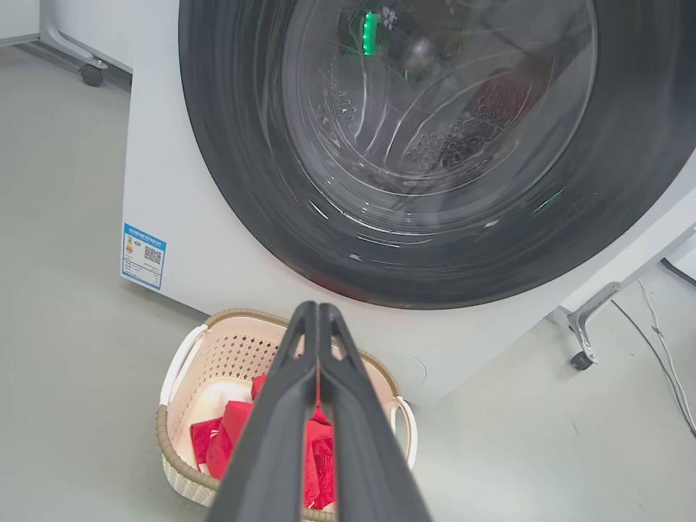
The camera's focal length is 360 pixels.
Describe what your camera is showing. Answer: My gripper is pointing down over a basket of red cloth that sits on a grey floor in front of a white washing machine with a round, dark-rimmed door.
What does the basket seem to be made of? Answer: It looks like plastic, with a tan woven-looking rim.
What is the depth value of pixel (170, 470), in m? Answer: 0.313 meters
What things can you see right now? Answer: I can see a washing machine, a basket, red cloth, caster wheels, some cables and my gripper.
